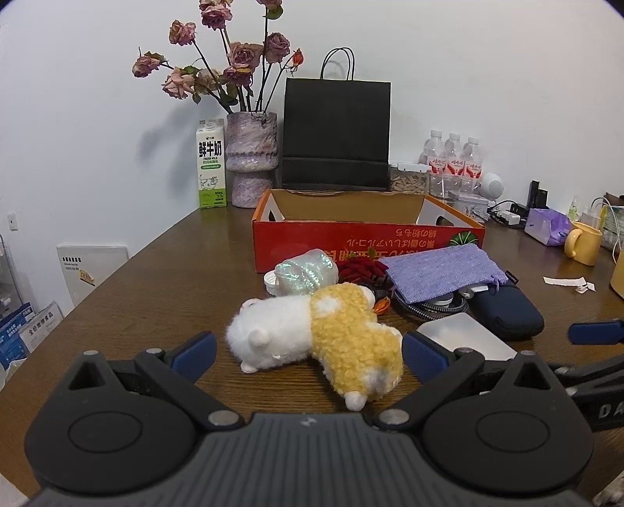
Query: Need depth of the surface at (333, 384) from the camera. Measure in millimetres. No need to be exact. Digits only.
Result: 183
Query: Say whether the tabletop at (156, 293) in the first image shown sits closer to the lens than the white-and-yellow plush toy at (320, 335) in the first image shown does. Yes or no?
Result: no
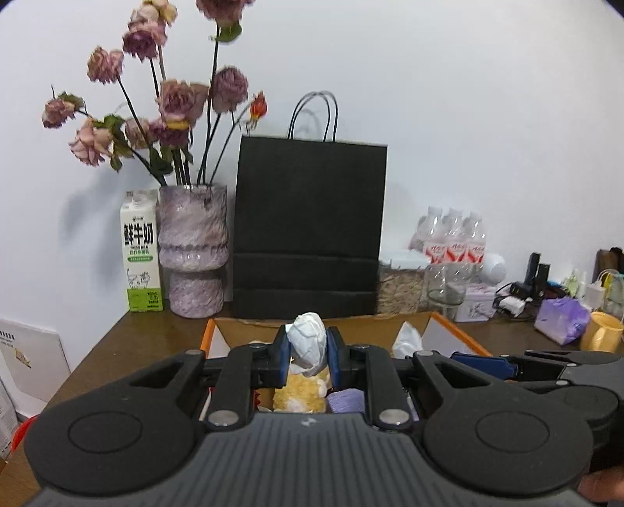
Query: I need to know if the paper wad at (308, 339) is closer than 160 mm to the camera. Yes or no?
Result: yes
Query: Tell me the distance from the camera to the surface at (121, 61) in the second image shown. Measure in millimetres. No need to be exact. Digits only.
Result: 315
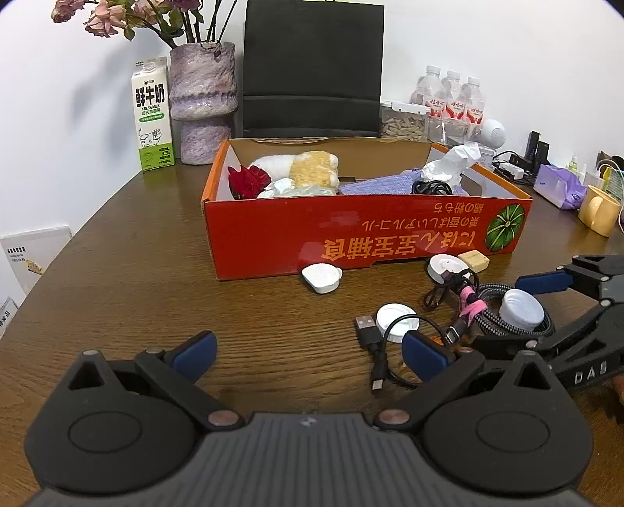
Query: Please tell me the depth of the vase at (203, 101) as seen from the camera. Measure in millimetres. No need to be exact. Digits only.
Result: 439
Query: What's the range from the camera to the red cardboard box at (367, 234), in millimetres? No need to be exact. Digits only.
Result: 230
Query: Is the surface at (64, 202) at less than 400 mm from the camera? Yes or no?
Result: no
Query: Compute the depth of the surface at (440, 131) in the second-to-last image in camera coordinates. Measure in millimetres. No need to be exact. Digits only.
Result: 579
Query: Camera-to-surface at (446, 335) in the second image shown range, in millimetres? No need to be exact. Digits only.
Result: 381
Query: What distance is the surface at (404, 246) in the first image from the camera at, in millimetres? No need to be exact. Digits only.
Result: 373
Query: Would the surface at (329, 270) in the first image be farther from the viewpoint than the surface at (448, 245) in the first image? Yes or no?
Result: no
